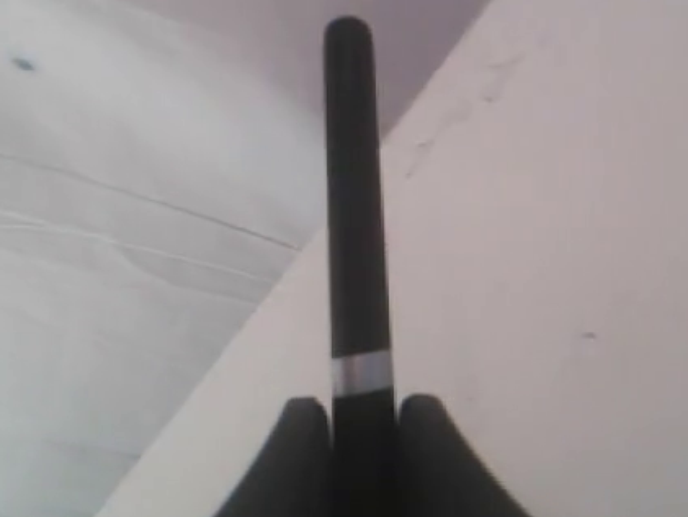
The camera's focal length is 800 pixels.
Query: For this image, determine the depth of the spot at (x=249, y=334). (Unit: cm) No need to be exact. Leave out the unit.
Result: 44
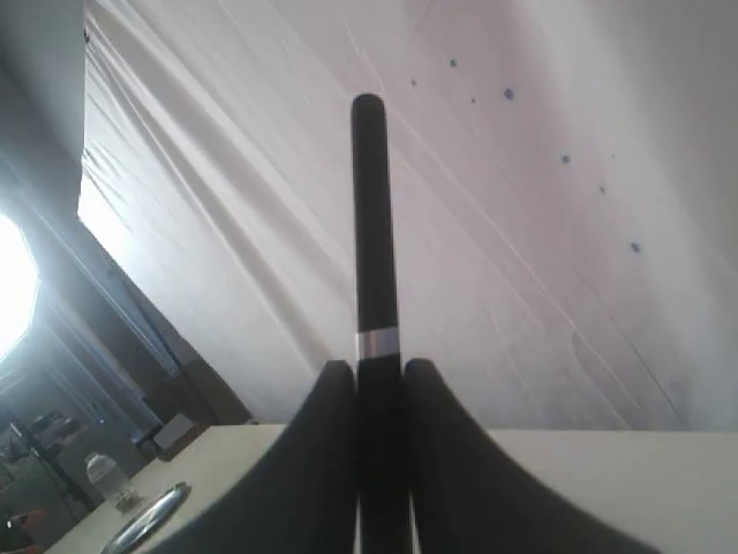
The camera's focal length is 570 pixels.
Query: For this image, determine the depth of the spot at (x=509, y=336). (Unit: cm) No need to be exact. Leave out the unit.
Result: 75
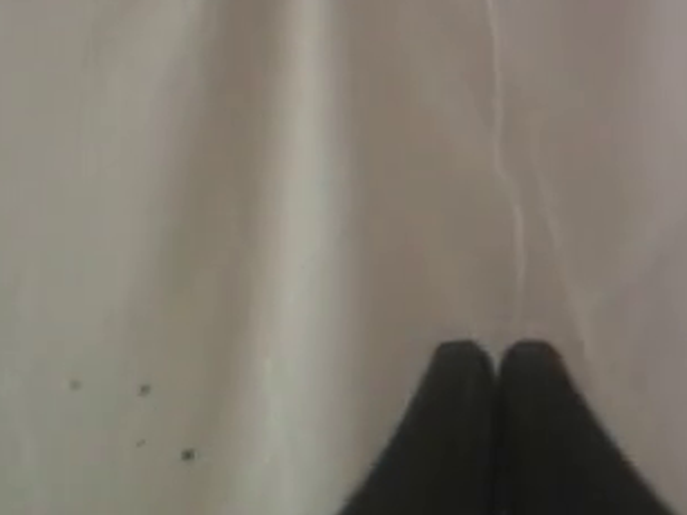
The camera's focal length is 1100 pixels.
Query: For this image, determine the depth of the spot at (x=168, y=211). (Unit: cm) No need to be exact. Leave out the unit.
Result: 94
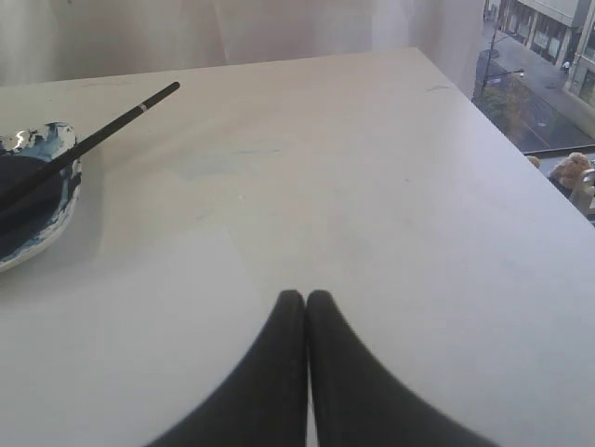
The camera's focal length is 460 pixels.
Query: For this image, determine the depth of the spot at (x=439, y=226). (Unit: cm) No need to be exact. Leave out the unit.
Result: 37
